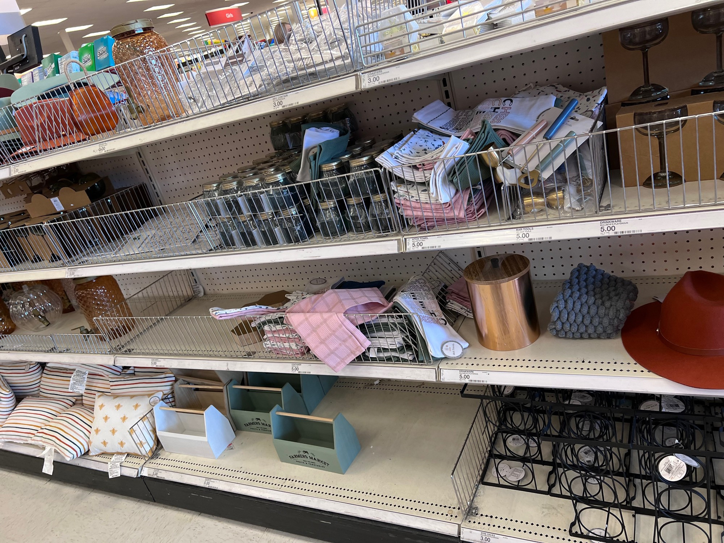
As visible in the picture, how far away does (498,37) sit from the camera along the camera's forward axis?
0.98m

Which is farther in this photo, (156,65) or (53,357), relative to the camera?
(53,357)

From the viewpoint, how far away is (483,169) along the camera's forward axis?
3.87 feet

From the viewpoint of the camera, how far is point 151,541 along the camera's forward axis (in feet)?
6.31

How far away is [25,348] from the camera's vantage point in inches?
94.9

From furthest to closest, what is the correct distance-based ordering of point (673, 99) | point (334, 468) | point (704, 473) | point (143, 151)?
point (143, 151), point (334, 468), point (704, 473), point (673, 99)

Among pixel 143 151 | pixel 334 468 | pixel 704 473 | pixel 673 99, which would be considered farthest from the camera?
pixel 143 151

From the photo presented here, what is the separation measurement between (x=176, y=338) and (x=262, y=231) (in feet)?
2.79

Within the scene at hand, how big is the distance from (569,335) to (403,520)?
74cm

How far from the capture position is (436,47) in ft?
3.51

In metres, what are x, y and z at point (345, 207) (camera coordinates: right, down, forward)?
(-0.05, -0.18, 1.41)

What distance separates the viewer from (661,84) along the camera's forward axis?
1.20 metres

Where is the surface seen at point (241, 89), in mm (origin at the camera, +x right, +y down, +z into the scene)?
(-330, -500, 1346)

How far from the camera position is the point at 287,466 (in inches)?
70.7

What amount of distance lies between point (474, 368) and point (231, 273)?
1.35 metres

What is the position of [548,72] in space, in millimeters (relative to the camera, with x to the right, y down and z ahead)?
(529, -565, 1385)

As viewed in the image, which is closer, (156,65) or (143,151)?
(156,65)

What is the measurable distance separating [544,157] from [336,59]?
21.9 inches

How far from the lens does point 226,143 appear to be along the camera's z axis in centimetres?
195

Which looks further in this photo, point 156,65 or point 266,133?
point 266,133

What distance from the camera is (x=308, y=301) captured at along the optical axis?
61.1 inches

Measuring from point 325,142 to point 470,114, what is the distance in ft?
1.34

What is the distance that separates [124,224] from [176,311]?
1.56 ft
